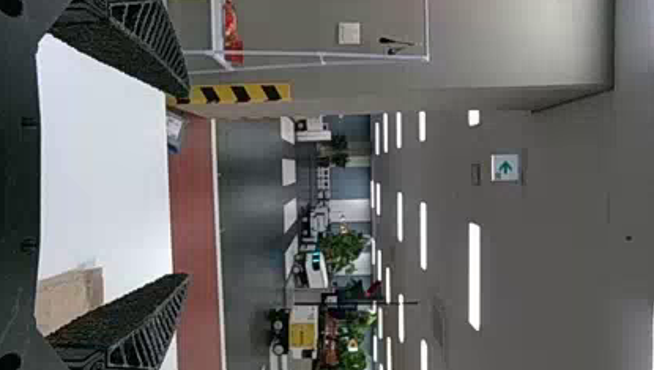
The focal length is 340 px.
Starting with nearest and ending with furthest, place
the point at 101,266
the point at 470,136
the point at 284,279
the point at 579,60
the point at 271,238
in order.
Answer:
the point at 101,266, the point at 579,60, the point at 470,136, the point at 271,238, the point at 284,279

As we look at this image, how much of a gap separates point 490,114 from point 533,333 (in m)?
2.129

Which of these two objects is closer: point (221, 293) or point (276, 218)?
point (221, 293)

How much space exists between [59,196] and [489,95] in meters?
2.372

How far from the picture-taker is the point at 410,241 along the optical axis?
7811 millimetres

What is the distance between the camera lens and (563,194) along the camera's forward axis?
246.1 cm

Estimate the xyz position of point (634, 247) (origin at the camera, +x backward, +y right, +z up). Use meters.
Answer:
(-1.875, 1.700, -0.349)

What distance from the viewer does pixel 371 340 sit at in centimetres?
1386.3

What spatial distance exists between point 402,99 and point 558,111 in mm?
1203

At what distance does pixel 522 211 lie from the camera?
3.009 meters

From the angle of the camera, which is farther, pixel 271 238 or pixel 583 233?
pixel 271 238

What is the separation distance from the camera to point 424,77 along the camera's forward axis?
2008mm

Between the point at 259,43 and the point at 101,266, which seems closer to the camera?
the point at 101,266

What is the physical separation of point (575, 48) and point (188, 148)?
8.544 ft

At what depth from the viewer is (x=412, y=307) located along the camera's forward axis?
24.837 feet

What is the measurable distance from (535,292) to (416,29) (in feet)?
7.671

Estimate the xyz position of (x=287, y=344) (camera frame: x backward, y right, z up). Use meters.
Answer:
(-5.339, -0.619, -2.500)

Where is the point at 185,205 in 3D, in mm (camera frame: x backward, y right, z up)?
(-2482, -1035, -150)

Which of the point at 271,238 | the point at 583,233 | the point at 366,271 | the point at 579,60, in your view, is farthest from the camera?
the point at 366,271

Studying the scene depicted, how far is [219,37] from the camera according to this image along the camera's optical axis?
1.753 metres

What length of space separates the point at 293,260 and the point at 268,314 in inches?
112.85

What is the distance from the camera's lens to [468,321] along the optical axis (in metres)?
4.317

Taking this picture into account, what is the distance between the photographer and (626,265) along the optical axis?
6.316ft
